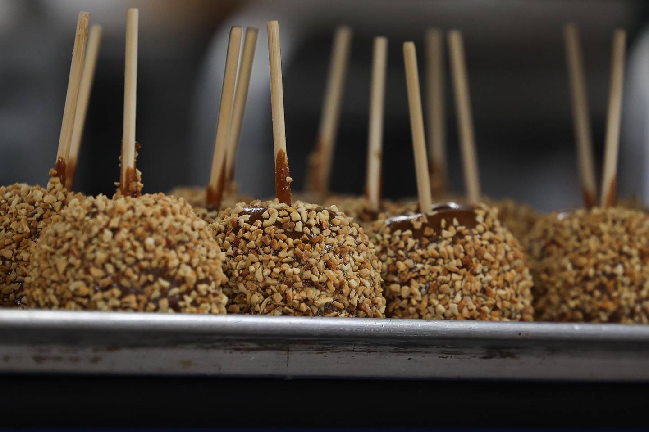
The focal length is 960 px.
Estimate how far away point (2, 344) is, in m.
0.369
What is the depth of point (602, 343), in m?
0.417
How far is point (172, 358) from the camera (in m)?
0.384
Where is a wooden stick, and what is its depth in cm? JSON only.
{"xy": [129, 102], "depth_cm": 43.3}
